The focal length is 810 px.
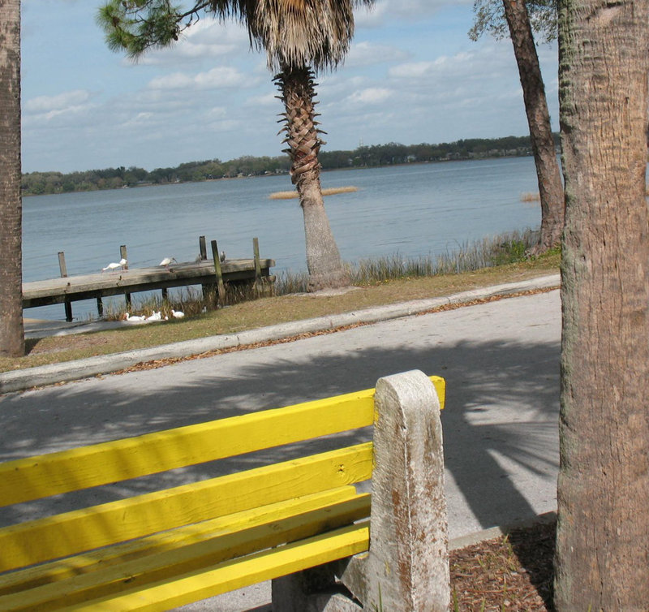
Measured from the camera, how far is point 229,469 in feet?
18.1

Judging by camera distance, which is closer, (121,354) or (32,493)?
(32,493)

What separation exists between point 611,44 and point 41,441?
5365 millimetres

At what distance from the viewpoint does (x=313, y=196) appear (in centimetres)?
1407

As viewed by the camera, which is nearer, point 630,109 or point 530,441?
point 630,109

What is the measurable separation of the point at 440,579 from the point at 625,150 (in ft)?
5.23

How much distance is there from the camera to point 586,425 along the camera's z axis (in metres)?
2.96

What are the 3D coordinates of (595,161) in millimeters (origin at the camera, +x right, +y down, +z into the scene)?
(944, -502, 2816)

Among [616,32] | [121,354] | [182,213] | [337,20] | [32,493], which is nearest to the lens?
[32,493]

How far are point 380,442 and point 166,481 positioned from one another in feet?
10.2

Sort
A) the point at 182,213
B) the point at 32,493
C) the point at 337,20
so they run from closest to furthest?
the point at 32,493 < the point at 337,20 < the point at 182,213

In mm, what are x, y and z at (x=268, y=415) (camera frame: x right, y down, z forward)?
(-175, 342, 2510)

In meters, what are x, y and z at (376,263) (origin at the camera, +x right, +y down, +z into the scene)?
(1.22, -1.01, 19.12)

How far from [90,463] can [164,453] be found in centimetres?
21

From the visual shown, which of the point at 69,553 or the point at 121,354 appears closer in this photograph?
the point at 69,553

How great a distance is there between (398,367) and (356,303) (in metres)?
3.63

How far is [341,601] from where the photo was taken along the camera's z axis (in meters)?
3.01

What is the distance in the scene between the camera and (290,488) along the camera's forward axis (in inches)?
104

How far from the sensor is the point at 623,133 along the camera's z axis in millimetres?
2783

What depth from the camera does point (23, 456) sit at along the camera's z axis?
6.02 metres

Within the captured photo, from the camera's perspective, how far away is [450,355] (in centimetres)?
857

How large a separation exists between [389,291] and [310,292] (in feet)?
6.20

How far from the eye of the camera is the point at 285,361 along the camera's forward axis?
888 cm
